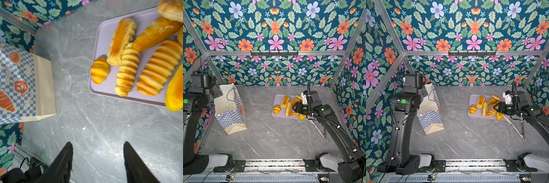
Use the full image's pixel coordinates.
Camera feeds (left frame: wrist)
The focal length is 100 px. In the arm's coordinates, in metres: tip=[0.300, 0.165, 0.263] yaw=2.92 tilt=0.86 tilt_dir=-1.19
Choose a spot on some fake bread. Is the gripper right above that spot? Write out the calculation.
Fake bread: at (159, 68)
Where the gripper would land: (142, 121)
Gap right in the image: about 0.057 m
Gap up in the image: about 0.129 m
Image right, in the arm's axes = (cos(yaw), sin(yaw)) = (cos(2.92), sin(2.92)) = (-0.976, 0.220)
Image up, in the arm's axes = (-sin(yaw), cos(yaw)) = (-0.220, -0.976)
Move = gap right * image right + gap up * image up = 0.057 * (-0.976, 0.220) + 0.129 * (-0.220, -0.976) = (-0.084, -0.113) m
Goal = tip + move = (0.300, 0.165) + (-0.084, -0.113) = (0.216, 0.052) m
Distance to move = sqrt((-0.084)^2 + (-0.113)^2) = 0.141 m
Lined up (within 0.02 m)? 0.141 >= 0.02, so no
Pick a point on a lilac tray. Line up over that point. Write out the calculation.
Lilac tray: at (101, 31)
Where the gripper would land: (142, 121)
Gap right in the image: about -0.121 m
Gap up in the image: about 0.324 m
Image right, in the arm's axes = (cos(yaw), sin(yaw)) = (cos(2.92), sin(2.92)) = (-0.976, 0.220)
Image up, in the arm's axes = (-sin(yaw), cos(yaw)) = (-0.220, -0.976)
Move = gap right * image right + gap up * image up = -0.121 * (-0.976, 0.220) + 0.324 * (-0.220, -0.976) = (0.047, -0.343) m
Goal = tip + move = (0.300, 0.165) + (0.047, -0.343) = (0.347, -0.178) m
Distance to move = sqrt(0.047^2 + (-0.343)^2) = 0.346 m
Lined up already (within 0.02 m)? 0.346 >= 0.02, so no
